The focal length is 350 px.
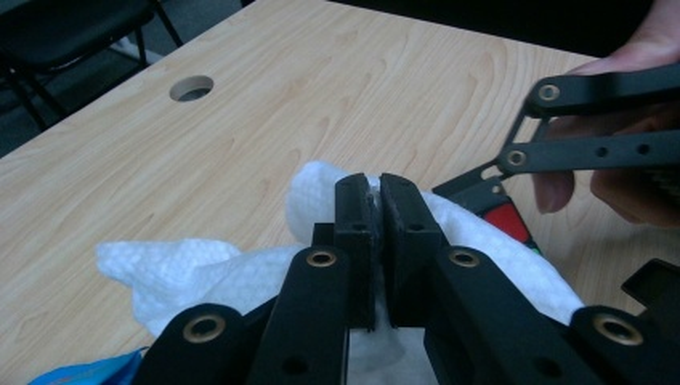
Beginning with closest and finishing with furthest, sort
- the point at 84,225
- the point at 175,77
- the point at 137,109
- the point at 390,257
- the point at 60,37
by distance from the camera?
the point at 390,257 → the point at 84,225 → the point at 137,109 → the point at 175,77 → the point at 60,37

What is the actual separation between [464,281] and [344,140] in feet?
0.864

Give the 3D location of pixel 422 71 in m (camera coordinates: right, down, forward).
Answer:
(0.090, -0.133, 0.379)

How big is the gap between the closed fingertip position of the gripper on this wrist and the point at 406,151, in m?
0.202

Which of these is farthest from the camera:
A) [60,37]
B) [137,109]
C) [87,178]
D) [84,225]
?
[60,37]

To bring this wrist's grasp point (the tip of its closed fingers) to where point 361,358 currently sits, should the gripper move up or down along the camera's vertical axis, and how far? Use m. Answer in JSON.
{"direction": "down", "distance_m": 0.033}

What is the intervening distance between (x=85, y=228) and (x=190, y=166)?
0.094 meters

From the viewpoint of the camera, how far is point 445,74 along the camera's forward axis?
374 mm

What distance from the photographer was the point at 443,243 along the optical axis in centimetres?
7.7

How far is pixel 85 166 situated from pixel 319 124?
22.2 centimetres

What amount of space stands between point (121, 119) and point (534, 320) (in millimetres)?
414

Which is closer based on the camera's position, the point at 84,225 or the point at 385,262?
the point at 385,262

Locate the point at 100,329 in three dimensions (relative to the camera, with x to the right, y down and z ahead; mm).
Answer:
(-155, 88, 223)

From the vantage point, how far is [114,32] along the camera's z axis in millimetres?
937

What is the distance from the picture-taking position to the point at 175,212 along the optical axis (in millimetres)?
279

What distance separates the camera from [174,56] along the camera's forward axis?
1.433 feet

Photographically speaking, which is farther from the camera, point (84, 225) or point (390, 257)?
point (84, 225)

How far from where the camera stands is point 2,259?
0.863 feet

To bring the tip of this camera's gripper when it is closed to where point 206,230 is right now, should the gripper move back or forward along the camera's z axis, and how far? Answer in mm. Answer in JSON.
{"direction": "forward", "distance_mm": 153}

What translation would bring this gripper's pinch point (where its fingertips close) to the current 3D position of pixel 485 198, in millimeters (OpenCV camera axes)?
(39, -6, 4)

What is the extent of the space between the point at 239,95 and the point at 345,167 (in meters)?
0.160

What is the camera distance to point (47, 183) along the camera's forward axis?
0.310 m

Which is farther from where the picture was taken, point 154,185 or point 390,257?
point 154,185

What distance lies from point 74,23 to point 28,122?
710mm

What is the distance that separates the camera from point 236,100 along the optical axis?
0.369 meters

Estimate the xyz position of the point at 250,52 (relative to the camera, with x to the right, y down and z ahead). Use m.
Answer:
(-0.110, -0.174, 0.428)

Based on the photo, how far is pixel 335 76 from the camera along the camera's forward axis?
38.4 cm
